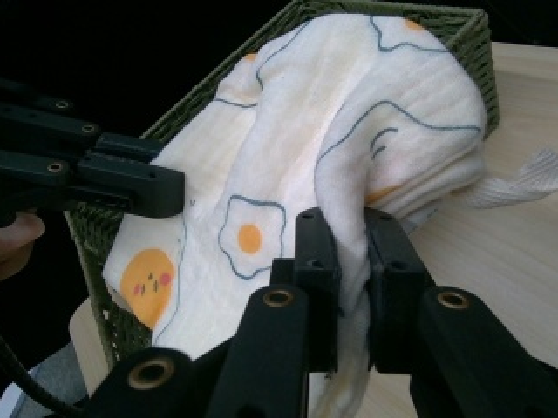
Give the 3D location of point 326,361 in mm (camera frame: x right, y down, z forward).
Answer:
(10, 32, 78)

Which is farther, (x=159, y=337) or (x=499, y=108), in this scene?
(x=499, y=108)

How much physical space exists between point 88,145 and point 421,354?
0.527 ft

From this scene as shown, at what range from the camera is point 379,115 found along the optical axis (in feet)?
0.32

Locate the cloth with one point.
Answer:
(318, 138)

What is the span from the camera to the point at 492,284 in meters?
0.28

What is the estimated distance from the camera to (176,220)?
174 millimetres

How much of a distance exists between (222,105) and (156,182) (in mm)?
45

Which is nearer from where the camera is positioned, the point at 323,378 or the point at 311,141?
the point at 323,378

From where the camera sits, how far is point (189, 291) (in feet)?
0.47

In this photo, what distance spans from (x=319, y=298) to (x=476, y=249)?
0.27 metres

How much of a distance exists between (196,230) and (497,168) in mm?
299

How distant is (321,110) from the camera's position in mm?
116

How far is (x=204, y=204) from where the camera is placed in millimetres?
163

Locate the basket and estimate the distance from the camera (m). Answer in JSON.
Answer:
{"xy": [459, 35], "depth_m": 0.287}

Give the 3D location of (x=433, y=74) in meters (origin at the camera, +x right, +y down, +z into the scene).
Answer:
(0.041, -0.036, 0.098)

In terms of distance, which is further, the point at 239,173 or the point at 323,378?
the point at 239,173

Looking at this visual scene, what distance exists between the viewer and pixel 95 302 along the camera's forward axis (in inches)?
12.76

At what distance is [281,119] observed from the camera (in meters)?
0.12
